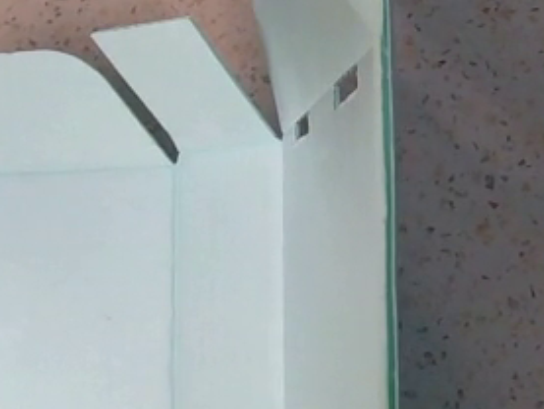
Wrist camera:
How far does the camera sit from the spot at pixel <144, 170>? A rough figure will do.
Roughly 0.25 meters

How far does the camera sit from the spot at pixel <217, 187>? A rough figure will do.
Roughly 0.24 meters

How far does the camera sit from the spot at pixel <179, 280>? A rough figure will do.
Roughly 0.24 meters

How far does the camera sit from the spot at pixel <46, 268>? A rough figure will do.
Roughly 0.25 meters

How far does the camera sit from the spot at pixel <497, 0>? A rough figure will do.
Roughly 0.26 meters

